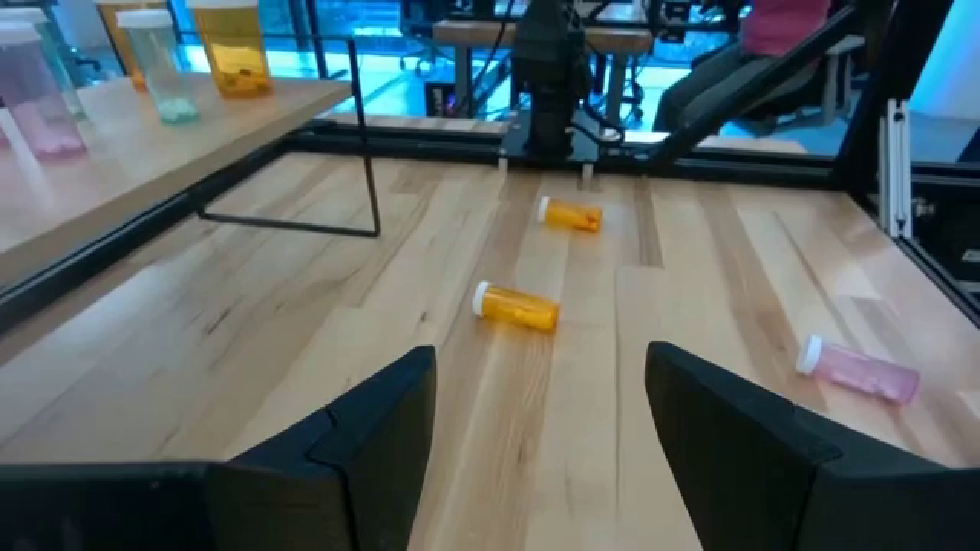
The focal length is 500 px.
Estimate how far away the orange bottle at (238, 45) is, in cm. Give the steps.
Real size ≈ 3.8 cm
Edge pixels: (206, 51), (262, 41)
Size in pixels = √((262 − 206)² + (51 − 41)²) = 57 px
Distance = focal length × real size / size in pixels = 500 × 3.8 / 57 = 33.3 cm
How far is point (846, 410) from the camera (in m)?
0.31
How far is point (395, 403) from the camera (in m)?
0.08
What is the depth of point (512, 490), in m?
0.26
